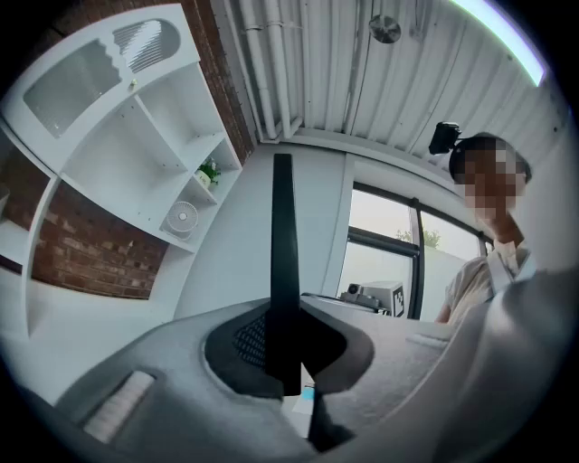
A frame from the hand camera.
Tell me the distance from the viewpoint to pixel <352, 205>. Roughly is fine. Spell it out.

One hundred forty-eight centimetres

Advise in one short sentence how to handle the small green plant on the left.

Hold it gently by its base and avoid squeezing the leaves.

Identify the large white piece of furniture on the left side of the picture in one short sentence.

It is a white shelving unit with open compartments.

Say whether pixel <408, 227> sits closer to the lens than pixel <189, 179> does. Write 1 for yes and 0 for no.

0

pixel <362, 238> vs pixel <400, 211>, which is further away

Pixel <400, 211>

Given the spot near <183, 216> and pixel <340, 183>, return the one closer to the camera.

The spot near <183, 216>

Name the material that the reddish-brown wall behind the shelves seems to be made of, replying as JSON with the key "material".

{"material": "brick"}

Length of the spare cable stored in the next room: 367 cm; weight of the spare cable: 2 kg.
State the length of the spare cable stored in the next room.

367 cm

